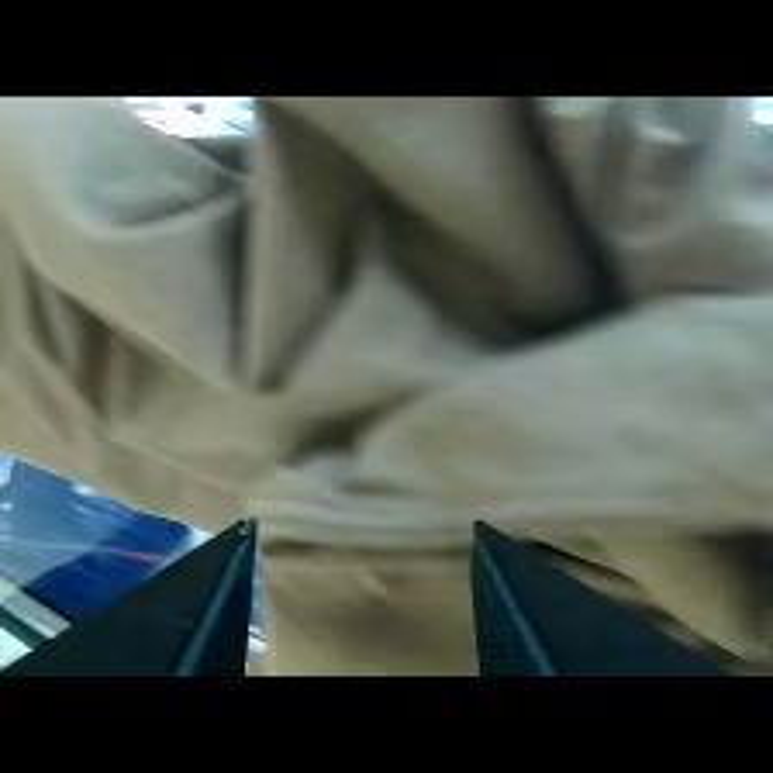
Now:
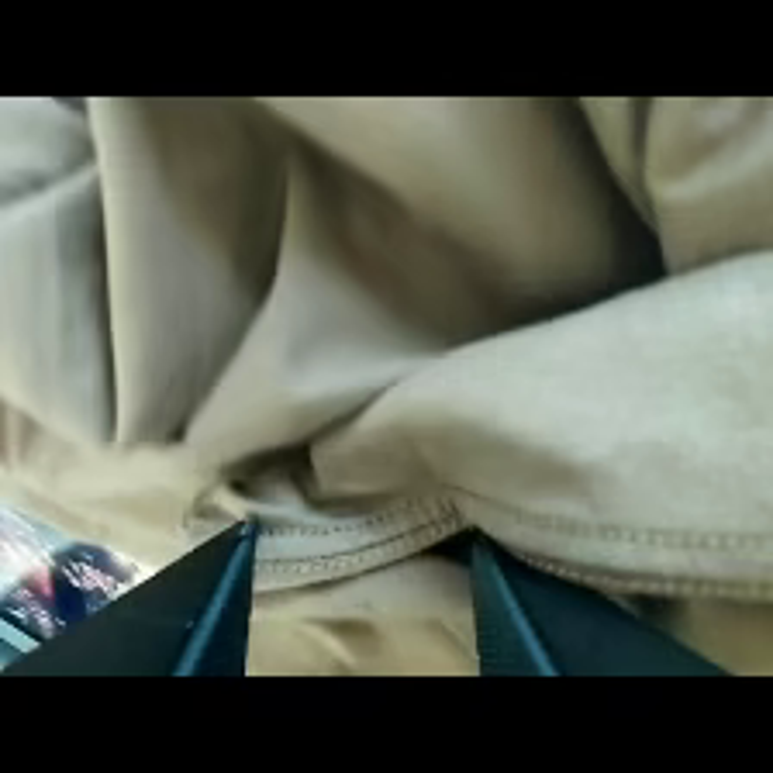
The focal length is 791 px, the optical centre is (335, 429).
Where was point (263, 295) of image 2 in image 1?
[343, 290]
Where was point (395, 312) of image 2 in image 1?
[436, 311]
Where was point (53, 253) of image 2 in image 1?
[205, 250]
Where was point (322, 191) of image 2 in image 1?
[394, 226]
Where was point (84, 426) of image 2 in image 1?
[213, 369]
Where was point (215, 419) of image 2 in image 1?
[302, 376]
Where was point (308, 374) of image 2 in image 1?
[374, 347]
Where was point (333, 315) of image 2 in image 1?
[393, 310]
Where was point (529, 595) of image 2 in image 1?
on the gripper
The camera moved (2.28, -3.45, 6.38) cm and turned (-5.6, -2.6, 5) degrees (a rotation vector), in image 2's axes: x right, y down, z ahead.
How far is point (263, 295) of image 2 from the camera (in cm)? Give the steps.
In image 1: (343, 290)
Lens distortion: small
Corrected for the turn = (343, 290) rotated by (5.6, 2.6, -5) degrees = (364, 207)
Parallax in x = 364 − 263 = 101 px
Pixels from centre = 364 − 335 = 29 px
Depth = (focal length × move right − pixels from centre × move ahead) / parallax = (791 × 2.28 − 29 × 6.38) / 101 = (1803.48 − 185.02) / 101 = 1618.46 / 101 = 16.0 cm
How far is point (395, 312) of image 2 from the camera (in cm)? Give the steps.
In image 1: (436, 311)
Lens distortion: small
Corrected for the turn = (436, 311) rotated by (5.6, 2.6, -5) degrees = (461, 219)
Parallax in y = 219 − 312 = -93 px
Pixels from centre = 219 − 429 = -210 px
Depth = (focal length × move down − pixels from centre × move ahead) / parallax = (791 × (-3.45) − (-210) × 6.38) / (-93) = (-2728.95 − (-1339.8)) / (-93) = -1389.15 / (-93) = 14.9 cm
